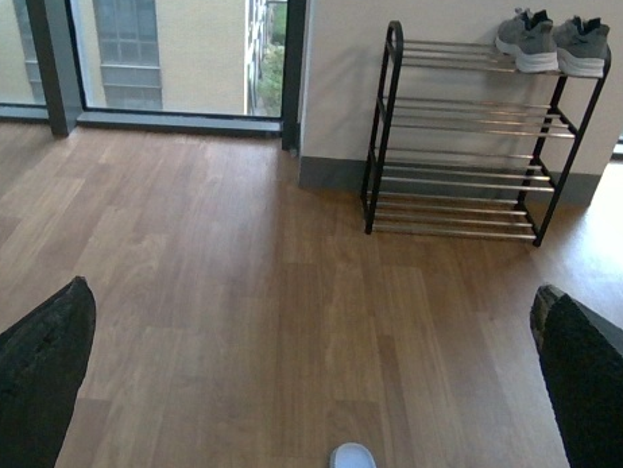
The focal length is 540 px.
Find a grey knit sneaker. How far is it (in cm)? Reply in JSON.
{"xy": [525, 38], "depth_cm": 111.2}
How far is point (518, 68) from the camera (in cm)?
115.0
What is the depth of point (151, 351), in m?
0.990
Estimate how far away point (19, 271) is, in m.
1.160
